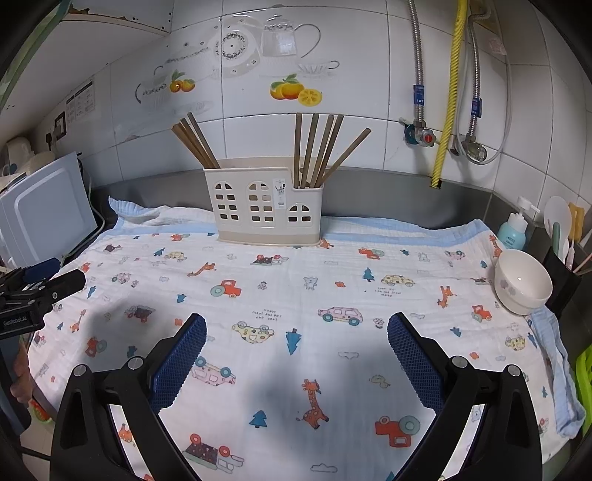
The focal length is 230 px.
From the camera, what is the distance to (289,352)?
0.230m

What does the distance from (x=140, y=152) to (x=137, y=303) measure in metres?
0.388

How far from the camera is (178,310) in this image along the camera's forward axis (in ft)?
0.899

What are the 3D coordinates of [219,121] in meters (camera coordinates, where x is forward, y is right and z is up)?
(0.396, -0.156, 0.267)

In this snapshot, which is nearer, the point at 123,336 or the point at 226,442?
the point at 226,442

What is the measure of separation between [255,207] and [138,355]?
280 millimetres

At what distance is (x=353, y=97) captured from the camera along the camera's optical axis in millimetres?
352

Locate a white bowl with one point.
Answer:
(522,282)

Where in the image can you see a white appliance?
(44, 211)

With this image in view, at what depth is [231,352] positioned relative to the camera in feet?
0.747

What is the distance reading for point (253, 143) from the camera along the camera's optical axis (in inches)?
16.60

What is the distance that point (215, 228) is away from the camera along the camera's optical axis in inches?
17.80

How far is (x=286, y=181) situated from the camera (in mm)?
327

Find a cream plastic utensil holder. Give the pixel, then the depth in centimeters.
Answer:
(265, 201), 35.2 centimeters

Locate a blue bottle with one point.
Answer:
[513,229]

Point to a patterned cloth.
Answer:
(296,296)

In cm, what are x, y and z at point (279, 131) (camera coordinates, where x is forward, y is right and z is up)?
(40.5, -3.0, 23.6)

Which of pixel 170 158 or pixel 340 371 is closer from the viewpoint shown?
pixel 340 371

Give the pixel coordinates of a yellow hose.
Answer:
(453,92)

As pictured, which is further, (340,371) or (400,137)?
(400,137)

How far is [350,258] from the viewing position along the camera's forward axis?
1.209 ft

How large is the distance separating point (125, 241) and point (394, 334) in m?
0.550

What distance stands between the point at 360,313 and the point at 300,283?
3.78 inches
